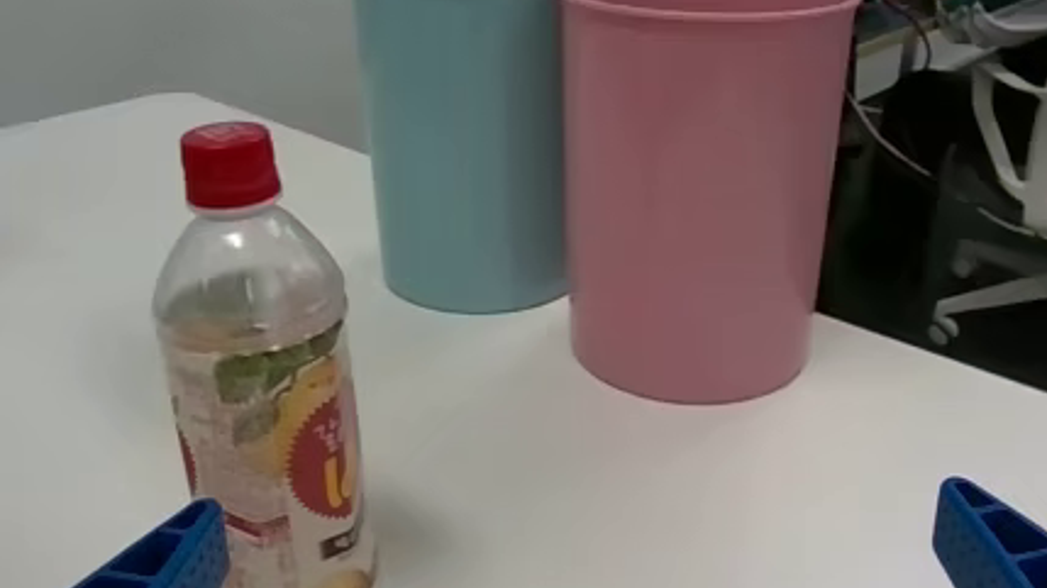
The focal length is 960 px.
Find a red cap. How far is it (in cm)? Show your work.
Pixel: (225, 167)
Edges: (183, 171), (275, 159)
Size in the image = √((275 - 183)² + (171 - 159)²) = 93 px
Real size ≈ 3.0 cm
Distance from the camera = focal length · real size / size in the image = 960 · 3.0 / 93 = 31.0 cm
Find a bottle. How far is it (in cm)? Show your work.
Pixel: (250, 328)
Edges: (171, 397), (350, 377)
Size in the image = √((350 - 171)² + (397 - 377)²) = 180 px
Real size ≈ 6.3 cm
Distance from the camera = focal length · real size / size in the image = 960 · 6.3 / 180 = 33.6 cm
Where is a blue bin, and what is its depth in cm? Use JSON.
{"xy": [462, 79], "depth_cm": 57.2}
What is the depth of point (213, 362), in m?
0.325
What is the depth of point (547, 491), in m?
0.474
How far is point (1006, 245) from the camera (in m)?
2.504
